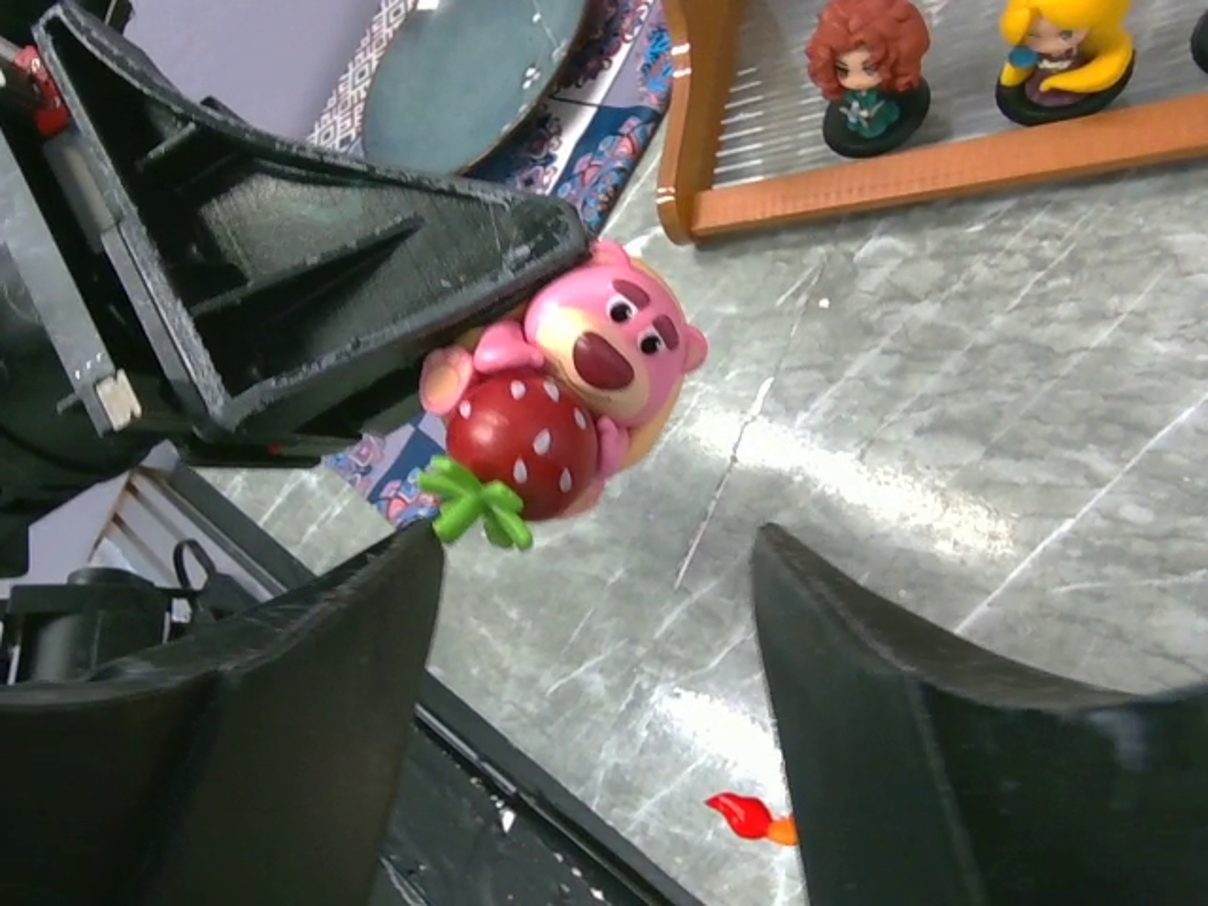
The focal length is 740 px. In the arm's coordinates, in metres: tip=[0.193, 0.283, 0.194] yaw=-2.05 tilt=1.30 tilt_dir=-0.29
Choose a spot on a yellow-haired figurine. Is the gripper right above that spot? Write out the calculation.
Yellow-haired figurine: at (1067, 67)
Going straight down, the gripper lands at: (591, 541)
Gap right in the picture ≈ 0.109 m
Gap up in the picture ≈ 0.194 m
Picture right, in the arm's axes = (cos(yaw), sin(yaw)) = (cos(-2.05), sin(-2.05)) = (-0.461, -0.887)
Picture up, in the arm's axes = (-sin(yaw), cos(yaw)) = (0.887, -0.461)
Move = gap right × picture right + gap up × picture up = 0.109 × (-0.461, -0.887) + 0.194 × (0.887, -0.461) = (0.122, -0.186) m
Goal = tip + move = (0.193, 0.283) + (0.122, -0.186) = (0.315, 0.097) m
Length of the move = √(0.122² + (-0.186)²) = 0.222 m
Lined up (within 0.02 m)? 0.222 ≥ 0.02, so no
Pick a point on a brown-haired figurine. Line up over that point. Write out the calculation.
Brown-haired figurine: at (865, 51)
Going straight down, the gripper lands at: (591, 541)
Gap right in the picture ≈ 0.045 m
Gap up in the picture ≈ 0.215 m
Picture right, in the arm's axes = (cos(yaw), sin(yaw)) = (cos(-2.05), sin(-2.05)) = (-0.461, -0.887)
Picture up, in the arm's axes = (-sin(yaw), cos(yaw)) = (0.887, -0.461)
Move = gap right × picture right + gap up × picture up = 0.045 × (-0.461, -0.887) + 0.215 × (0.887, -0.461) = (0.170, -0.139) m
Goal = tip + move = (0.193, 0.283) + (0.170, -0.139) = (0.363, 0.144) m
Length of the move = √(0.170² + (-0.139)²) = 0.220 m
Lined up before the move (within 0.02 m)? 0.220 ≥ 0.02, so no
